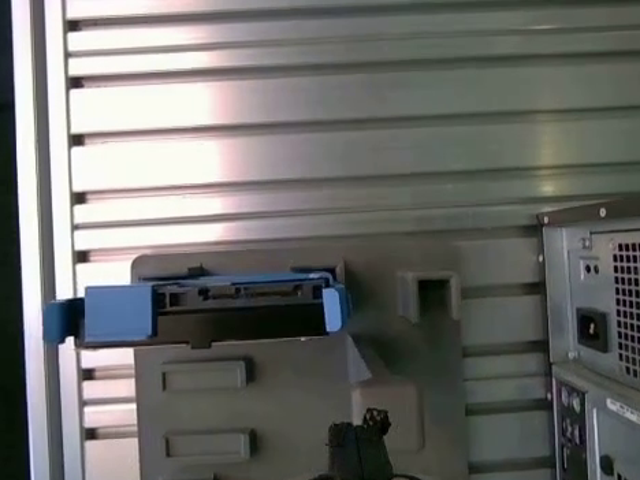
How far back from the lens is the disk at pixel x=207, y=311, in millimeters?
Roughly 213 millimeters.
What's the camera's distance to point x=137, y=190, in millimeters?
Roughly 369 millimeters.
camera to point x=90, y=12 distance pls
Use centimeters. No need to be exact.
Roughly 37 centimeters.
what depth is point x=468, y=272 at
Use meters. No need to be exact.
Roughly 0.37 meters.
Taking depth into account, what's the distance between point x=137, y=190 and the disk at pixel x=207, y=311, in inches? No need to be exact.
Roughly 7 inches.
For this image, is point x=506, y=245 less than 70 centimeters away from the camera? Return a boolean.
True
